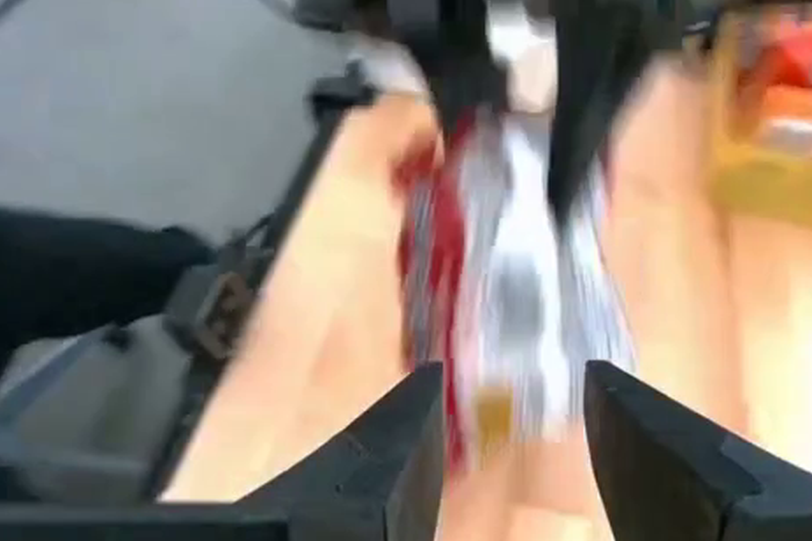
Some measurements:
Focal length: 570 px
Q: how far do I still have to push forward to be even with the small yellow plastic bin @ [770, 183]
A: The small yellow plastic bin @ [770, 183]: 32.4 cm.
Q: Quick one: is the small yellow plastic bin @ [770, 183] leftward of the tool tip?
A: No
